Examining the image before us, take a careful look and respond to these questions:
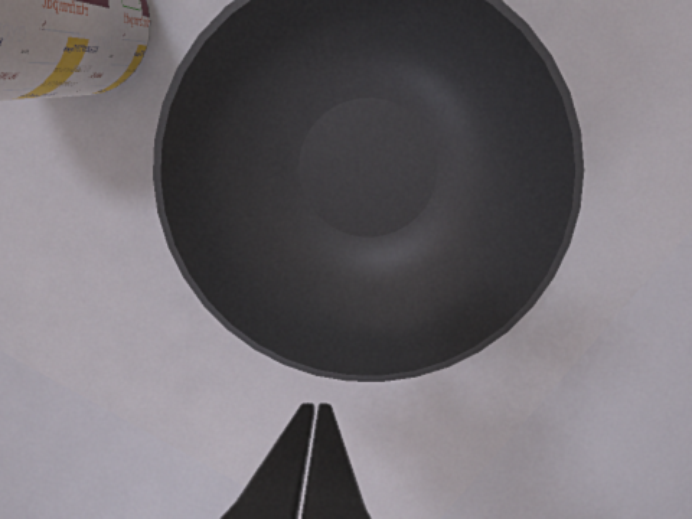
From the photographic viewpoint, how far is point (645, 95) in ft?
0.806

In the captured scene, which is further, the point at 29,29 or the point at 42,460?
the point at 42,460

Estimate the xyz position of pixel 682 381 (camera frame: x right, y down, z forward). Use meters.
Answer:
(0.166, 0.060, 0.285)

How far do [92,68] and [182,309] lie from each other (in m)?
0.125

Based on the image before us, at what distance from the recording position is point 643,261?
268 millimetres

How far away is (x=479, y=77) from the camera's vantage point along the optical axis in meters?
0.229

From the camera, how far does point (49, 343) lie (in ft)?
1.004

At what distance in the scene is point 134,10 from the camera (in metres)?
0.232

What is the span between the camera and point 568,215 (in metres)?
0.209

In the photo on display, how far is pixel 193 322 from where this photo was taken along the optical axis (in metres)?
0.295

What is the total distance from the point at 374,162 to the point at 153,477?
0.220 meters

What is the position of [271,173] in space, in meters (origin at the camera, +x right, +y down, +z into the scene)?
(-0.034, -0.039, 0.262)

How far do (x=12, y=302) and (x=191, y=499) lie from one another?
0.147 metres

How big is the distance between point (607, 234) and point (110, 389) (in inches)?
10.46

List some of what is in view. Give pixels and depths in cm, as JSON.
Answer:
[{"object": "bowl", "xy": [368, 179], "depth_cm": 26.2}]

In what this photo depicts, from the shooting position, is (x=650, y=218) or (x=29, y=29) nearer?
(x=29, y=29)

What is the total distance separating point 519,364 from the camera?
0.947ft
